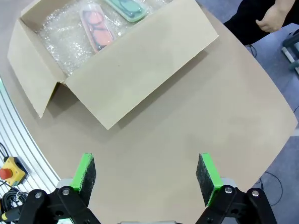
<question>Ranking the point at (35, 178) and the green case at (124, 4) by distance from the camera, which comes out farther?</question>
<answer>point at (35, 178)</answer>
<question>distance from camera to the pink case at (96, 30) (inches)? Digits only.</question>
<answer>17.1</answer>
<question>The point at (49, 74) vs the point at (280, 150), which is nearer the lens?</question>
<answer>point at (49, 74)</answer>
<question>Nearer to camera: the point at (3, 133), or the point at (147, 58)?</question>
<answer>point at (147, 58)</answer>
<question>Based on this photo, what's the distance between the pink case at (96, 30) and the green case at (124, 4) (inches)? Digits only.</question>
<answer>4.0</answer>
